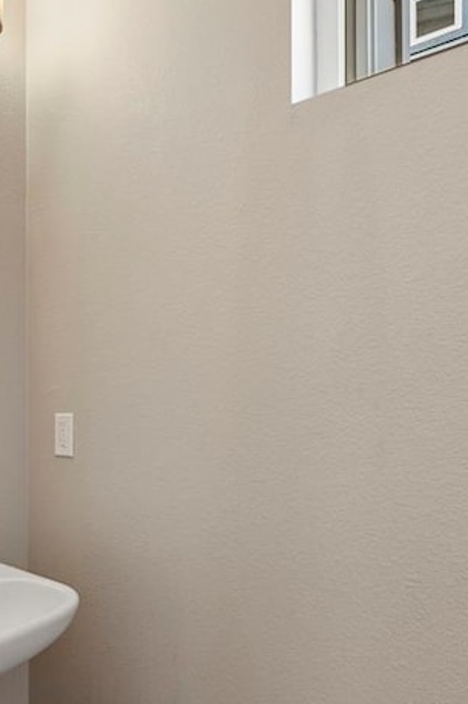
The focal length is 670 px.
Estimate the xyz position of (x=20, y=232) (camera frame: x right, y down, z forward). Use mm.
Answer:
(-587, -321, 1825)

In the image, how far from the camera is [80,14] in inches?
68.9

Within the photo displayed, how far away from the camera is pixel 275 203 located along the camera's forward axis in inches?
54.6

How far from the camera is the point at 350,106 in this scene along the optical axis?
1303 millimetres

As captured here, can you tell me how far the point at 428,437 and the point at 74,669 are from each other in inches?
43.9

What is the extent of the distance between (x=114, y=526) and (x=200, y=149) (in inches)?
35.6

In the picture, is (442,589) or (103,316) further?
(103,316)

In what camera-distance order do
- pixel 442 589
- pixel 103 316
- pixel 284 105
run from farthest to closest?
pixel 103 316
pixel 284 105
pixel 442 589

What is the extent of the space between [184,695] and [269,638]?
0.29 m

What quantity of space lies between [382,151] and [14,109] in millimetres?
1067

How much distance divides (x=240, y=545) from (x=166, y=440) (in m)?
0.29

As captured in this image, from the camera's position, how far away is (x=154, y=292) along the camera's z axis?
1.55 m

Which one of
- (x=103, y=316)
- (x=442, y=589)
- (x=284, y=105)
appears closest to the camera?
(x=442, y=589)

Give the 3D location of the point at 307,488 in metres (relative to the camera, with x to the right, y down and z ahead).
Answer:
(0.14, 0.27, 1.31)

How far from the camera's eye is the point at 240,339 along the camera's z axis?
142 centimetres

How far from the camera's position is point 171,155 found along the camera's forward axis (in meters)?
1.55

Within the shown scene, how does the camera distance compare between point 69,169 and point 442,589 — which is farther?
point 69,169

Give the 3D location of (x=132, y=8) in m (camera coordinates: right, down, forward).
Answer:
(-0.25, -0.80, 1.64)

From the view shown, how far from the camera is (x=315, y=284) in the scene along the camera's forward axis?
132 centimetres

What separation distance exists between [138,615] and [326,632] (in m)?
0.49

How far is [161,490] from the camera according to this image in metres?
1.52

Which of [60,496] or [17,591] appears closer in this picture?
[17,591]

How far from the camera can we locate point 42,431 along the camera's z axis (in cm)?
177
